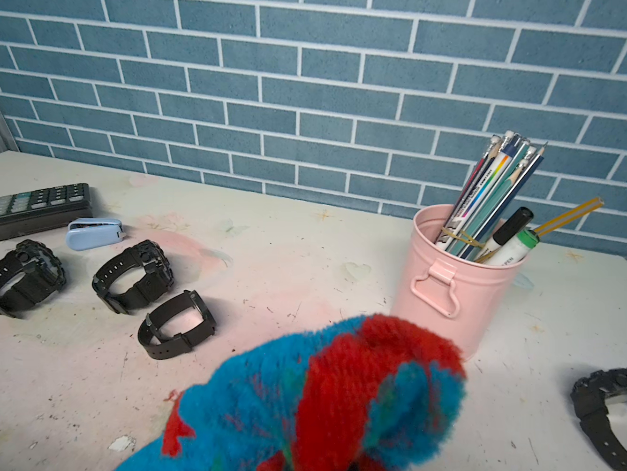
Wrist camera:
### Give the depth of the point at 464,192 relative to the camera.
The depth is 293 millimetres.

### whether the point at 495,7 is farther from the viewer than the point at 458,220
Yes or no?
yes

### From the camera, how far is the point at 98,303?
339 millimetres from the camera.

